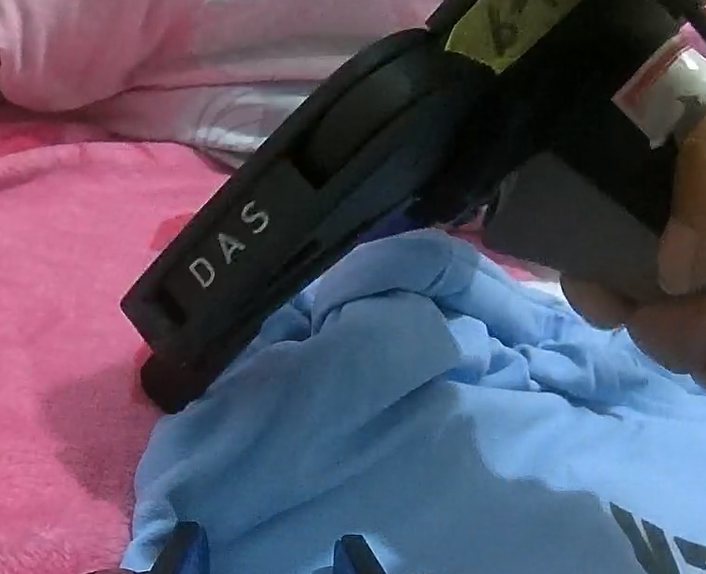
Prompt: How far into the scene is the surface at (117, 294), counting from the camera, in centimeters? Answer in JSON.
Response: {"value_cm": 22.7}

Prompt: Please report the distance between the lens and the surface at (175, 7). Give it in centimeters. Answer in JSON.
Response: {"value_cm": 30.6}

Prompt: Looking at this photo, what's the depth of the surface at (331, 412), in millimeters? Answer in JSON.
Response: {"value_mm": 173}

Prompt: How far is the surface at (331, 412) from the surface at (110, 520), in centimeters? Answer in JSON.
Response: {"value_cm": 6.0}

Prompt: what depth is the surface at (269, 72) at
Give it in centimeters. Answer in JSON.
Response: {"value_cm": 34.4}

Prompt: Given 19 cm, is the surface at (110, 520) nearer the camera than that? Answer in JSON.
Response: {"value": true}

